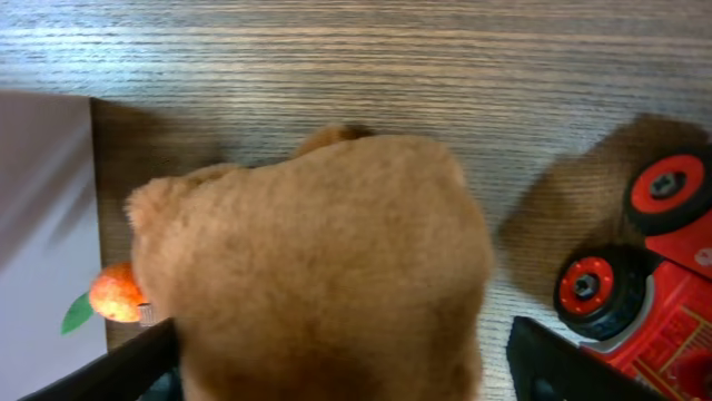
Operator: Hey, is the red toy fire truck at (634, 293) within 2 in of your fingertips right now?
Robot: No
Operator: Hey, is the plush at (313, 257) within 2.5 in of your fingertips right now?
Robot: Yes
